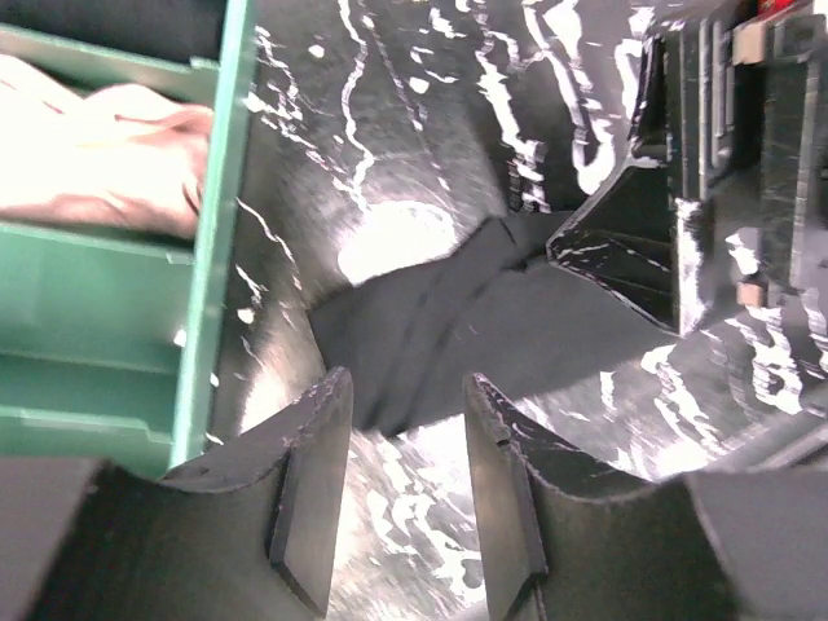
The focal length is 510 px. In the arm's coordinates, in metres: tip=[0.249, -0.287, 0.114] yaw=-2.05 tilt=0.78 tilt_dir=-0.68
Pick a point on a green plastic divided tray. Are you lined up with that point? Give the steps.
Green plastic divided tray: pixel (110, 313)
Where the gripper would land, going straight down: (371, 333)
Offset right in the image: about -0.116 m
Offset up in the image: about 0.012 m
Image right, in the arm's axes = (cos(yaw), sin(yaw)) = (cos(-2.05), sin(-2.05)) = (-0.461, -0.887)
Image up, in the arm's axes = (-sin(yaw), cos(yaw)) = (0.887, -0.461)
Move = offset right * image right + offset up * image up = -0.116 * (-0.461, -0.887) + 0.012 * (0.887, -0.461) = (0.064, 0.097) m
Target = tip + move = (0.249, -0.287) + (0.064, 0.097) = (0.313, -0.190) m
Length of the move = sqrt(0.064^2 + 0.097^2) = 0.116 m
Lined up (within 0.02 m)? 0.116 >= 0.02, so no
